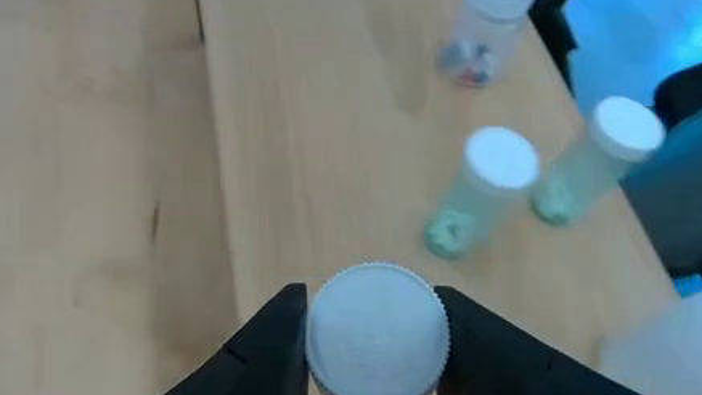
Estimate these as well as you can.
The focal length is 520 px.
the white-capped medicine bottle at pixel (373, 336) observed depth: 3.7 inches
